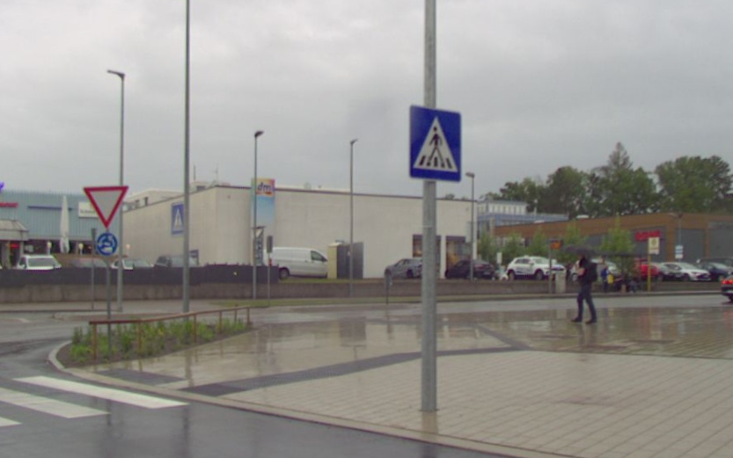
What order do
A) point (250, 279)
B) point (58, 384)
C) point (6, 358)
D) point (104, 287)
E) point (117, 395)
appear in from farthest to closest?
1. point (250, 279)
2. point (104, 287)
3. point (6, 358)
4. point (58, 384)
5. point (117, 395)

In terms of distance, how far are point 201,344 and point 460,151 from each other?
10047mm

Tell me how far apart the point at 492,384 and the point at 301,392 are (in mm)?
2253

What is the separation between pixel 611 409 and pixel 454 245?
6604 cm

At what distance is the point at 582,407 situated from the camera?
8831 millimetres

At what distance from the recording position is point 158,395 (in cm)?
1060

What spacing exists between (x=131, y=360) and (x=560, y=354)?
22.7 ft

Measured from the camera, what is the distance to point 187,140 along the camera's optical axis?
820 inches

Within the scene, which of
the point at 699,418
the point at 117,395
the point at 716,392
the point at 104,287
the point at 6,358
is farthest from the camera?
the point at 104,287

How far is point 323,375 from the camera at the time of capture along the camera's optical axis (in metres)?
11.6

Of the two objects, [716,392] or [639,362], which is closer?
[716,392]

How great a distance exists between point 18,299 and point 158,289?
6576mm

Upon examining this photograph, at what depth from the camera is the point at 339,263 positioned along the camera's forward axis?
165 feet

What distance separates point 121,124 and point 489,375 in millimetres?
22126

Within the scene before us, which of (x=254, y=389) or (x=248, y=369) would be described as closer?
(x=254, y=389)

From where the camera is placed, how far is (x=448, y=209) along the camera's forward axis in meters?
71.1

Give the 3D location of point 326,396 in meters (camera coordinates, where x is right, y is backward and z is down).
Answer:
(-0.46, -9.84, 1.84)

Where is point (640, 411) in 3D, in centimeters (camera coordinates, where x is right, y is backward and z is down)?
(262, -859, 171)

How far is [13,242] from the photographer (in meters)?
55.5

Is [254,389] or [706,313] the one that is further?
[706,313]

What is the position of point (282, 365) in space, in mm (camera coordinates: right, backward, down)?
(-1260, -12968, 1982)

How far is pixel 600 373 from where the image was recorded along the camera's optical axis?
36.4ft

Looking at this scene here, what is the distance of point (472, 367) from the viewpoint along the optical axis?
11.6m
